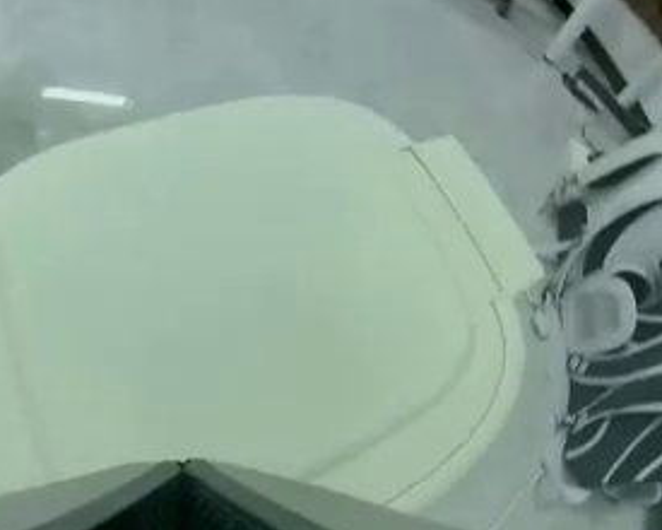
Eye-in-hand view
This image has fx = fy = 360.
How much distance separates the camera from the point at 80,121? I need it in mm. Roughly is fine.
Answer:
About 580 millimeters.
Compute the depth of the point at 420,73 in camera coordinates. I need it in mm. Roughly is fine.
Answer:
About 1025 millimeters.
Give me the depth of the point at 215,1. I need it in mm. Roughly is fine.
Answer:
About 893 millimeters.
How far off is the point at 482,85 from whoever took this picture? I need it in mm. Roughly is fine.
Answer:
About 1132 millimeters.
Please report the distance between the lens and the point at 20,68. I need it in mm. Roughly is fine.
Answer:
About 581 millimeters.
The point at 350,15 is less than 650 millimeters from camera, true? (Y/N)
Answer:
N.
